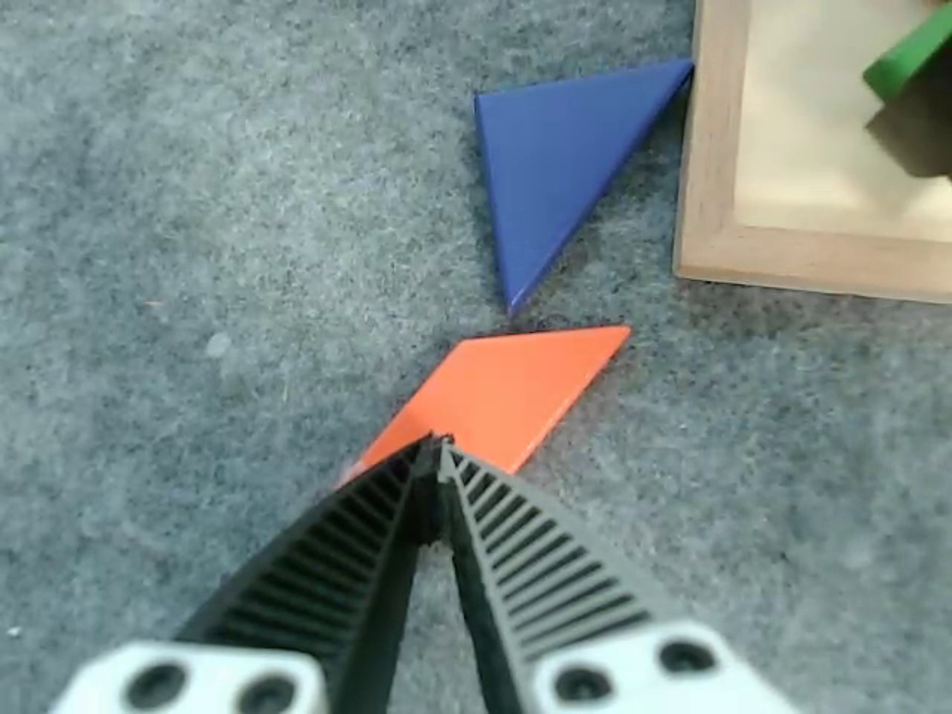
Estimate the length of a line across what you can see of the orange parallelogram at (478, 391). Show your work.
Actual size ≈ 2.5 cm
Opposite edges: (442, 361), (540, 444)
Size in pixels = √((540 - 442)² + (444 - 361)²) = 128 px
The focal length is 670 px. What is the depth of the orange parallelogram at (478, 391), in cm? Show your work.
Depth = focal length × actual size / size in pixels = 670 × 2.5 / 128 = 13.1 cm
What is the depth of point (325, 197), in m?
0.152
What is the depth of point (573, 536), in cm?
9.5
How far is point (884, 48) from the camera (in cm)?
14.2
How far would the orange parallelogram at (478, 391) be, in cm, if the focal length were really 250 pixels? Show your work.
Depth = focal length × actual size / size in pixels = 250 × 2.5 / 128 = 4.9 cm
